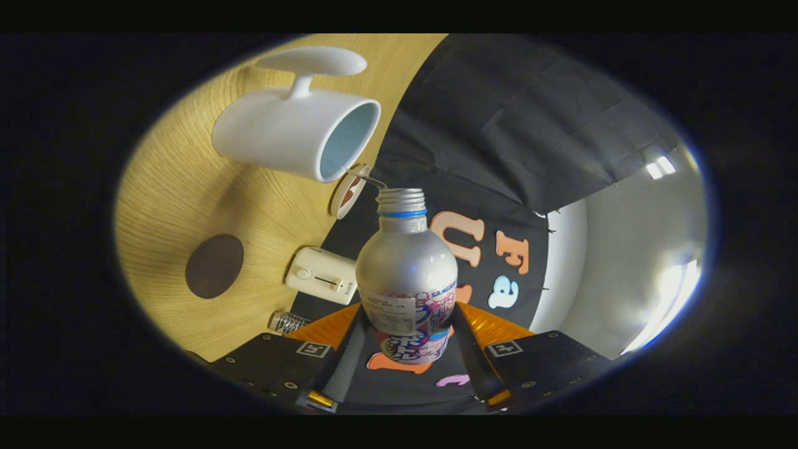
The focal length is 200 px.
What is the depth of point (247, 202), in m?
0.16
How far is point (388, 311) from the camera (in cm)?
10.6
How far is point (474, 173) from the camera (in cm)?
97.3
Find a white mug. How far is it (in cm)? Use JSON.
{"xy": [297, 130], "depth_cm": 6.6}
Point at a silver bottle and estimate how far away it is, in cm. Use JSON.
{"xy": [406, 267], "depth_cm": 10.1}
